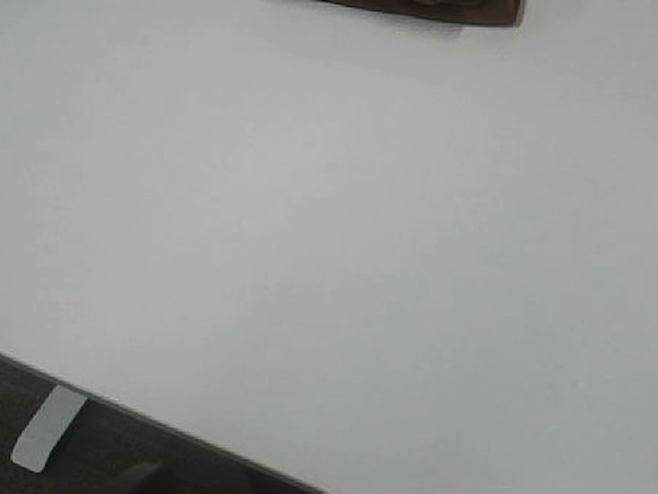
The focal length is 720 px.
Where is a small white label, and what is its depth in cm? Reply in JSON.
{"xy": [50, 429], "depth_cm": 122.9}
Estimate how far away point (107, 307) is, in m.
0.394
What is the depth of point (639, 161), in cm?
42.8
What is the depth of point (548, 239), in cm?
40.5
